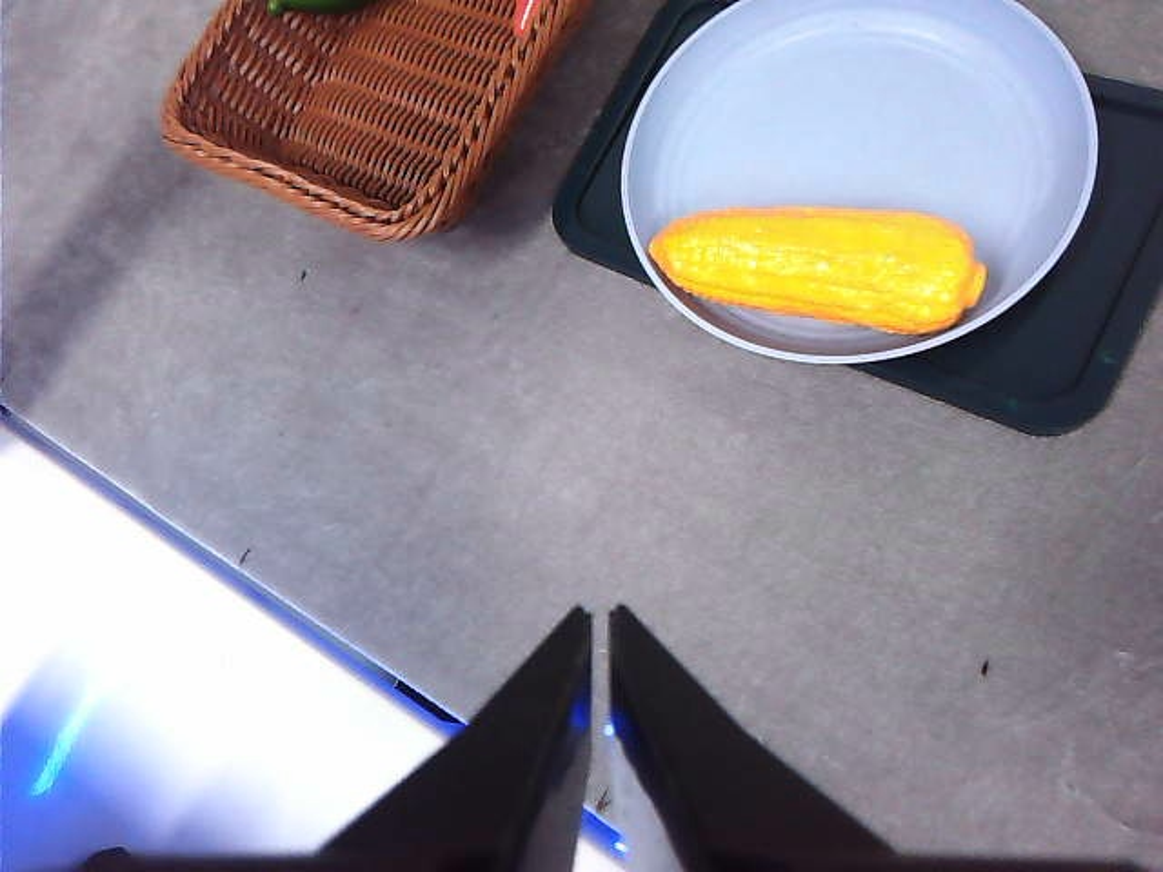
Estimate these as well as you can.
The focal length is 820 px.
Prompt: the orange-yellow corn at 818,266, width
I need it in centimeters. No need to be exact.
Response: 5 centimeters

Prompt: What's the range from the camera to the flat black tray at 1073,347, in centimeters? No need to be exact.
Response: 34 centimeters

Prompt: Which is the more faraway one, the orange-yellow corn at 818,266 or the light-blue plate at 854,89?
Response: the light-blue plate

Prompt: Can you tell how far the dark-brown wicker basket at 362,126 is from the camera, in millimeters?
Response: 469 millimeters

